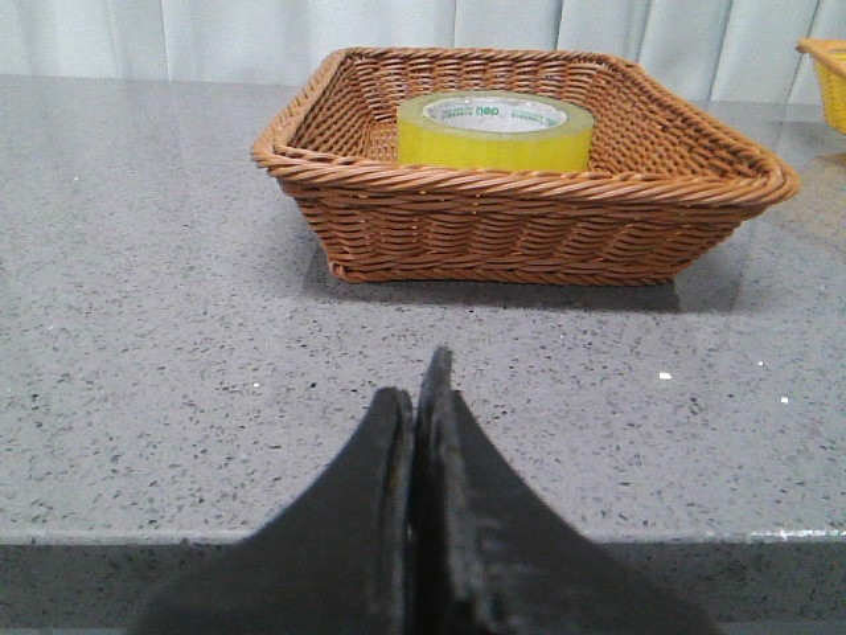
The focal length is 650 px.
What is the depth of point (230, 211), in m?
0.395
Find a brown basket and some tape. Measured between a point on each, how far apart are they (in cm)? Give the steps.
Brown basket: at (389, 217), depth ≈ 27.9 cm
Tape: at (536, 139), depth ≈ 32.2 cm
Gap across the image ≈ 8.3 cm
Depth gap = 32.2 - 27.9 = 4.3 cm
Total distance = √(gap across the image² + depth gap²) = √(8.3² + 4.3²) = 9.3 cm
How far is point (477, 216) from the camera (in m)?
0.276
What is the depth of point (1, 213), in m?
0.379
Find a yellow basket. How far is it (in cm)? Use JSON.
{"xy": [821, 49], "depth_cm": 57.4}
